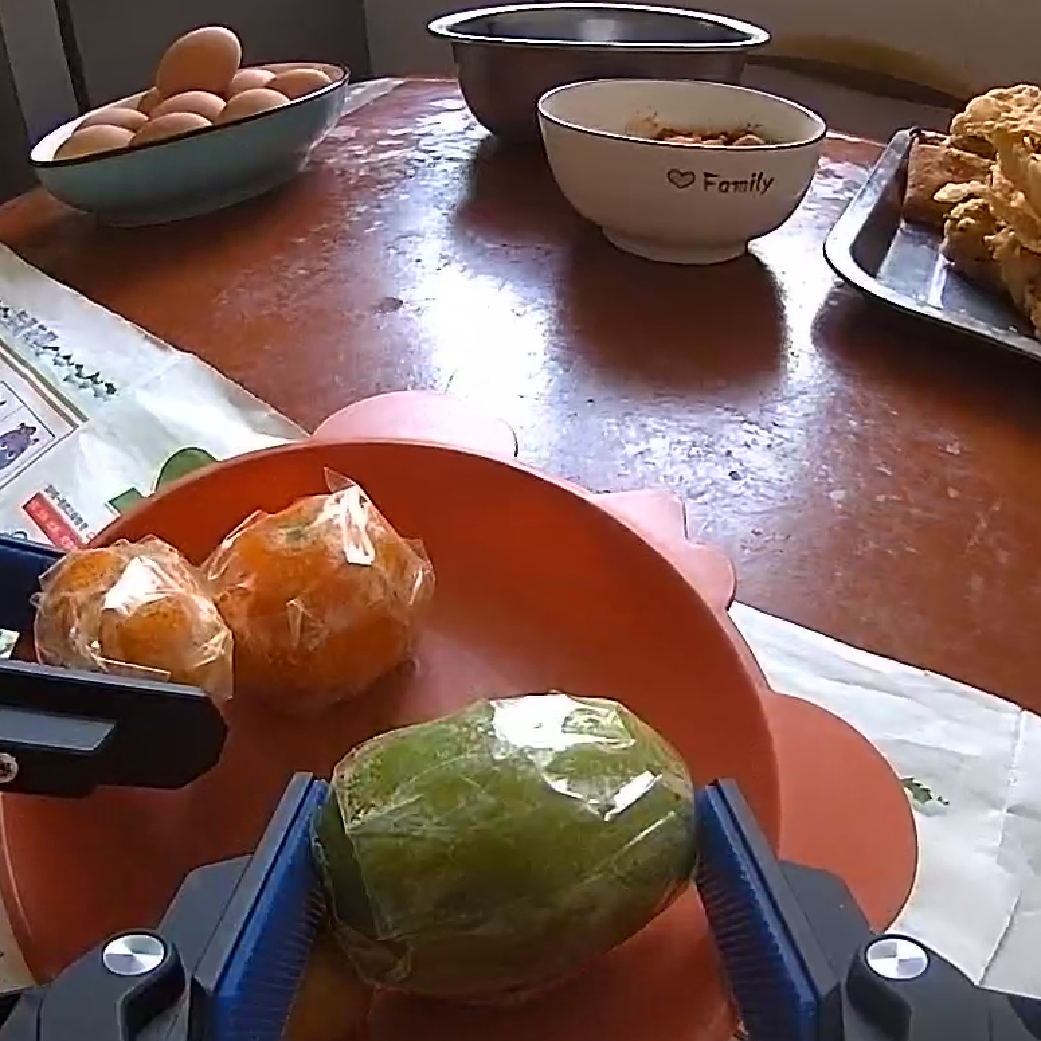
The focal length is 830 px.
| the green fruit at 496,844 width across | 50 mm |
